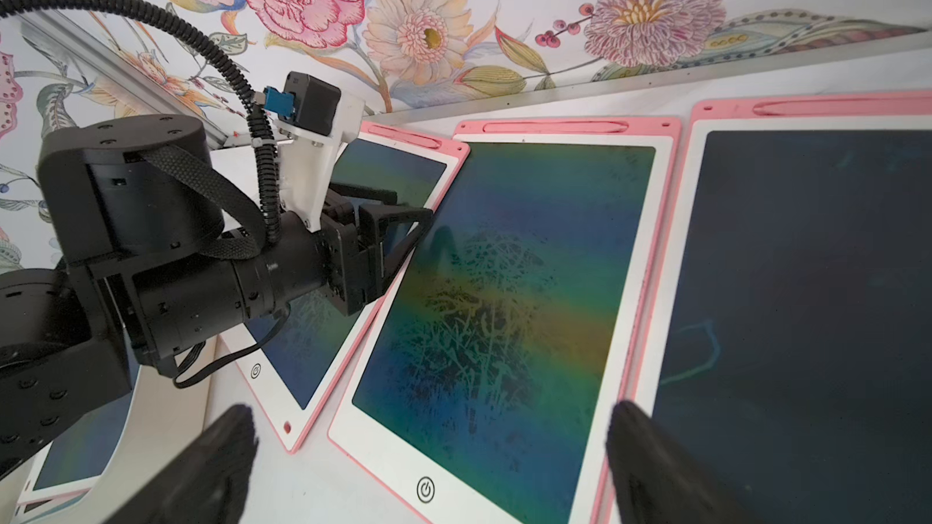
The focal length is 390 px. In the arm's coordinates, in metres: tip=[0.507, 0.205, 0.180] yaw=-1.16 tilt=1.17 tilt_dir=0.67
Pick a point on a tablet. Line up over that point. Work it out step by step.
Tablet: pixel (484, 387)
Spot straight below the gripper: (582, 483)
Error right in the picture: about -0.051 m
Error up in the picture: about 0.051 m
Picture right, in the arm's axes = (cos(yaw), sin(yaw)) = (cos(-1.16), sin(-1.16)) = (0.399, -0.917)
Picture up, in the arm's axes = (-sin(yaw), cos(yaw)) = (0.917, 0.399)
Move = error right * picture right + error up * picture up = -0.051 * (0.399, -0.917) + 0.051 * (0.917, 0.399) = (0.026, 0.067) m
Goal = tip + move = (0.507, 0.205) + (0.026, 0.067) = (0.533, 0.272) m
Distance to move = sqrt(0.026^2 + 0.067^2) = 0.072 m
Lined up already (within 0.02 m)? 0.072 >= 0.02, so no
